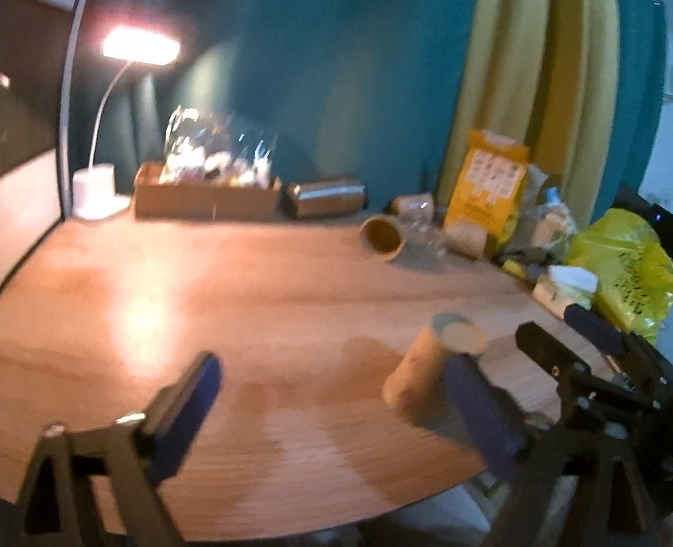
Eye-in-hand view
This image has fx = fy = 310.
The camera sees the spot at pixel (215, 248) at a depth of 41 centimeters.
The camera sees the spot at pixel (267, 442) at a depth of 19 centimeters.
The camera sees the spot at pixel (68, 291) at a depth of 25 centimeters.
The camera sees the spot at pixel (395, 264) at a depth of 50 centimeters.
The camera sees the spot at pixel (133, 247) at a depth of 36 centimeters.
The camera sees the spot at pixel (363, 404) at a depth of 24 centimeters.
